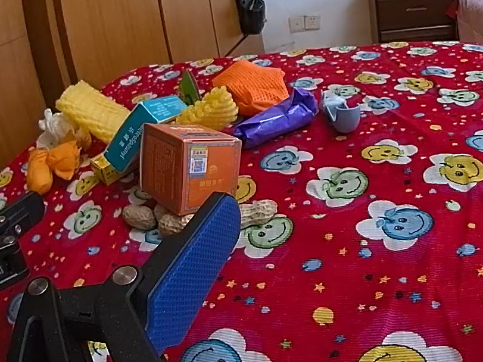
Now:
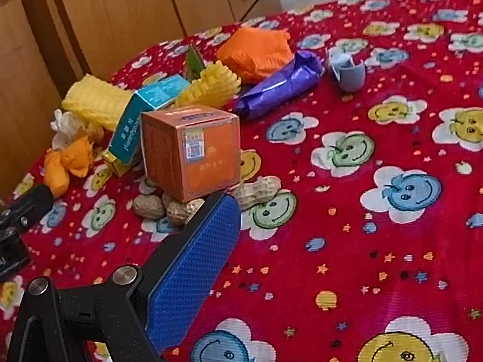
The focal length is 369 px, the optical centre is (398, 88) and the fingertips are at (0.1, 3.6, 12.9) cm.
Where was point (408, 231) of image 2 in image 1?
[402, 257]
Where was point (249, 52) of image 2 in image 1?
[246, 84]
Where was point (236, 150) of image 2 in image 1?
[235, 172]
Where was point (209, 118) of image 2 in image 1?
[214, 138]
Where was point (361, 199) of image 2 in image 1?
[356, 227]
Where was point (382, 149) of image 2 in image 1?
[375, 185]
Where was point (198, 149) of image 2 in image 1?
[201, 165]
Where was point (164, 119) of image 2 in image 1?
[169, 132]
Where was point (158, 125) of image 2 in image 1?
[162, 137]
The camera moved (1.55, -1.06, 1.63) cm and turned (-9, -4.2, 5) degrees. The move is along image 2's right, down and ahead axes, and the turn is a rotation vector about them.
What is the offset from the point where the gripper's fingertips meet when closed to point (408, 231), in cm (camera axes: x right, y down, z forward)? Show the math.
Same point in image 1: (402, 257)
Lens distortion: too large to triangulate
Depth ≈ 15.4 cm
Right of the camera ≈ 0.4 cm
Down from the camera ≈ 6.3 cm
From the fingertips = (right, down, depth) − fingertips = (0.4, 6.3, 15.4) − (0.1, 3.6, 12.9) = (0.3, 2.7, 2.5) cm
Would closing now pinch that exact spot? no
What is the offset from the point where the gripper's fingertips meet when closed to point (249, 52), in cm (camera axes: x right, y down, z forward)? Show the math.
Same point in image 1: (246, 84)
Lens distortion: small
Without the rotation = (246, 84) rotated by (9, 4.2, -5) degrees = (273, 38)
Disparity in x = 273 − 249 = 24 px
Pixels from centre = 273 − 398 = -125 px
Depth = (focal length × move right − pixels from centre × move ahead) ÷ disparity = (369 × 1.55 − (-125) × 1.63) ÷ 24 = (571.95 − (-203.75)) ÷ 24 = 775.7 ÷ 24 = 32.3 cm
Right of the camera ≈ -14.0 cm
Down from the camera ≈ -3.4 cm
From the fingertips = (right, down, depth) − fingertips = (-14.0, -3.4, 32.3) − (0.1, 3.6, 12.9) = (-14.1, -7.0, 19.4) cm
Would closing now pinch that exact spot? no
